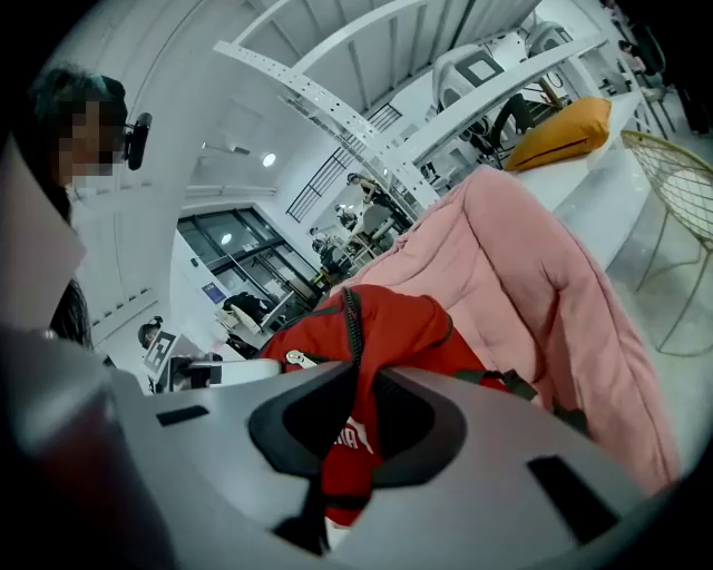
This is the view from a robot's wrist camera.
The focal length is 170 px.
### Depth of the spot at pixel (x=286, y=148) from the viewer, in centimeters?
462.2 cm

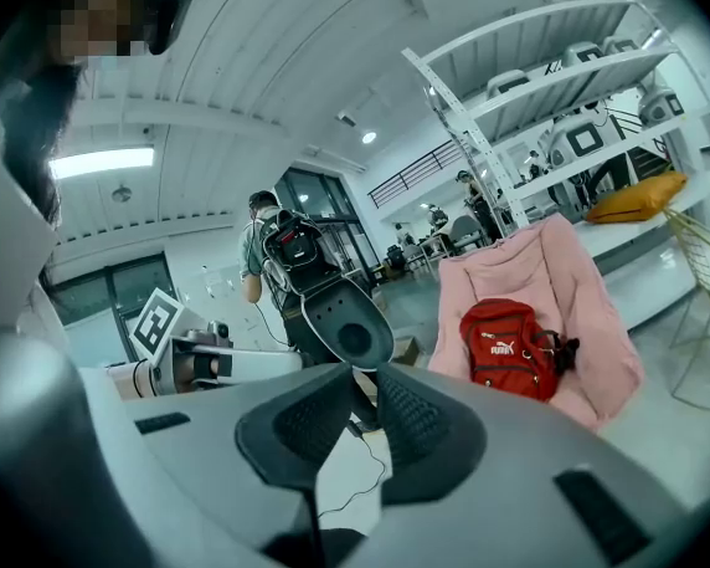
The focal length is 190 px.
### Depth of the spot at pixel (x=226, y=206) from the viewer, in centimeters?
261.5 cm

